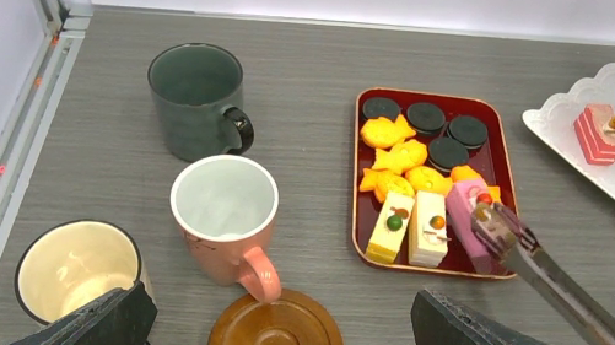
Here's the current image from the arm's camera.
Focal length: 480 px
For the next grasp on the dark green mug seen at column 195, row 79, shift left or shift right?
Left
The pink mug seen at column 222, row 195: nearer than 12 centimetres to the end effector's fingertips? Return a boolean.
False
Would the hand remain short of the dark green mug seen at column 195, row 79 following a 55 centimetres forward move along its axis? Return a boolean.
False
